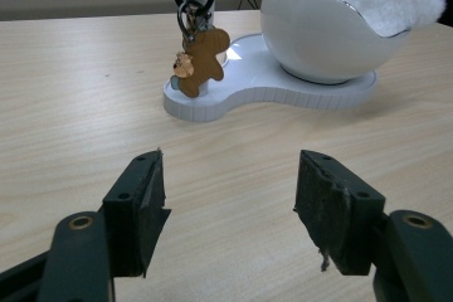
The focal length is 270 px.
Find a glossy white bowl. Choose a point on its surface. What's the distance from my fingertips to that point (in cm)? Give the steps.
Where the fingertips would meet: pixel (233, 169), depth: about 11.4 cm
Glossy white bowl: pixel (324, 43), depth: about 21.9 cm
Ahead = object depth - fingertip depth = 21.9 - 11.4 = 10.5 cm
Right of the fingertips: about 8.2 cm
Down from the fingertips: about -9.4 cm
Total distance = sqrt(ahead^2 + right^2 + down^2) = sqrt(10.5^2 + 8.2^2 + (-9.4)^2) = 16.3 cm
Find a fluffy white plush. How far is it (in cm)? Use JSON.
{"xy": [393, 15], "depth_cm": 22.6}
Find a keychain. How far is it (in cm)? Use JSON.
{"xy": [198, 68], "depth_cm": 21.2}
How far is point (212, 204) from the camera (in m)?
0.16
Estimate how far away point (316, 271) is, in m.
0.14
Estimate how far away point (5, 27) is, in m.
0.35
